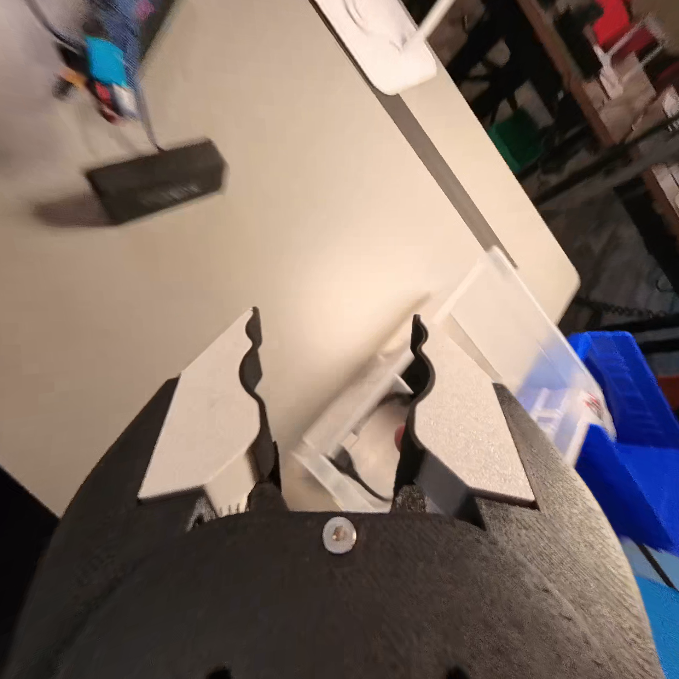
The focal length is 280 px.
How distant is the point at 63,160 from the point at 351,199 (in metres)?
0.286

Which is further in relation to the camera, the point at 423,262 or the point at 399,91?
the point at 399,91

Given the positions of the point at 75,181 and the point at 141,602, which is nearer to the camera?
the point at 141,602

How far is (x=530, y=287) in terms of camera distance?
490 mm

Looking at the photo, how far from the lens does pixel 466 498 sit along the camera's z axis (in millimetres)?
62

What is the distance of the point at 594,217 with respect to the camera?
8.108 feet

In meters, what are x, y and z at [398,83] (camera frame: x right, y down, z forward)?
(0.090, -0.392, 0.437)

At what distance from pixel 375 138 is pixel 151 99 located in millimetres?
271

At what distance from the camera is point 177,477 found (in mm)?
63

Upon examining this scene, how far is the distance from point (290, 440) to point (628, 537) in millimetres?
613

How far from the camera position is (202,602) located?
0.140ft

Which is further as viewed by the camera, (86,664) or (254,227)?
(254,227)

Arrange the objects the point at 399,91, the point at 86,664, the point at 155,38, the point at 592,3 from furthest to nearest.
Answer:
the point at 592,3, the point at 399,91, the point at 155,38, the point at 86,664

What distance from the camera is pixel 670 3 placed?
1004 mm

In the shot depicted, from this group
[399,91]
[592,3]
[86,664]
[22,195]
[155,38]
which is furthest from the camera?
[592,3]

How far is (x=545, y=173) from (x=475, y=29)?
1.005 m

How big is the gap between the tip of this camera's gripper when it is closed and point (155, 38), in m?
0.379

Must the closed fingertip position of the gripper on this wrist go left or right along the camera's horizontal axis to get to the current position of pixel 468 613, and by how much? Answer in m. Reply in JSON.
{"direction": "right", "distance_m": 0.021}

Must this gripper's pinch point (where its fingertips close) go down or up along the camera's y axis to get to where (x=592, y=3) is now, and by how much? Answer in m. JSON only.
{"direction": "up", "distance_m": 1.267}

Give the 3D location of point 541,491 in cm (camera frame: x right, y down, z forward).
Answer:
(4.4, 3.3, 6.2)

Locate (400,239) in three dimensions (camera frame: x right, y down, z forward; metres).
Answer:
(0.084, -0.138, 0.392)

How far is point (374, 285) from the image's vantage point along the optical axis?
363 mm

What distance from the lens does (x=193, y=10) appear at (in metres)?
0.324

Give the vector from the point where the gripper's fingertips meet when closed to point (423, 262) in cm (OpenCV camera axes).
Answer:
(11.9, -9.5, 24.8)

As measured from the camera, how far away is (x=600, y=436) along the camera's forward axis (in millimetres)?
389

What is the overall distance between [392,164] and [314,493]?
437 mm

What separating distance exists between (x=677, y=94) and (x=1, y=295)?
8.070ft
